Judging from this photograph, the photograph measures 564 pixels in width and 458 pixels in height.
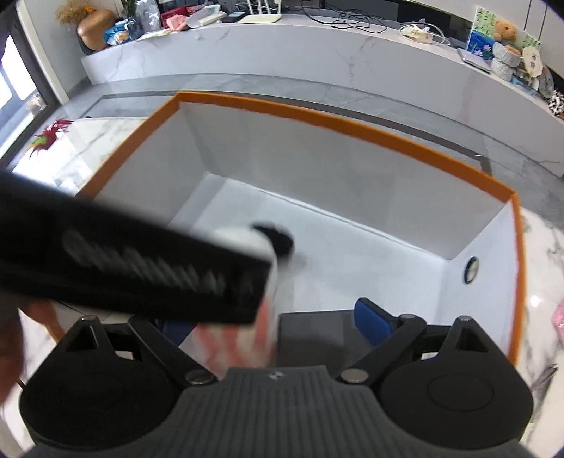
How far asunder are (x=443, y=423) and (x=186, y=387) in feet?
0.189

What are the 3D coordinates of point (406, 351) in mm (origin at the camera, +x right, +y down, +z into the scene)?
(39, 35, 69)

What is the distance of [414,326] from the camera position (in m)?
0.083

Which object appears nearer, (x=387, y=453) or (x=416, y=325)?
(x=387, y=453)

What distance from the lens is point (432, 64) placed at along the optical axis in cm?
88.6

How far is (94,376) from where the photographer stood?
4.7 centimetres

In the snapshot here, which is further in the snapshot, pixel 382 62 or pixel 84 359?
pixel 382 62

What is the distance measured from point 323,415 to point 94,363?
2.33 inches

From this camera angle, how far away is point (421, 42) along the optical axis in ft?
2.908

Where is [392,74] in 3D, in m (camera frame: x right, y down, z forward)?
(0.546, -0.800, 1.022)

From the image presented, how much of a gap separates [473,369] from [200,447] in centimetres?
6.8

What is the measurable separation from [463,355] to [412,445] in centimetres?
3.9

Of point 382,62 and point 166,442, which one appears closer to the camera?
point 166,442

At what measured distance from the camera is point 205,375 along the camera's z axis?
0.057m

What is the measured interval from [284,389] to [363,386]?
0.059 ft

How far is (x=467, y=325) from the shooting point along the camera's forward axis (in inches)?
2.92

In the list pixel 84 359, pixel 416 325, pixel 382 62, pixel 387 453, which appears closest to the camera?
pixel 387 453

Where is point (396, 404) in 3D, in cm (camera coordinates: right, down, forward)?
(2.5, 3.6, 4.5)

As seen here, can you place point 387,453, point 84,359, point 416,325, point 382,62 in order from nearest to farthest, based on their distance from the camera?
point 387,453 → point 84,359 → point 416,325 → point 382,62

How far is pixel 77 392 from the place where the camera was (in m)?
0.039

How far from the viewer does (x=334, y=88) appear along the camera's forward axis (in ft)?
3.833

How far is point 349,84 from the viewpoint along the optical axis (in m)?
1.167

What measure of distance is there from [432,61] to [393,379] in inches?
54.17
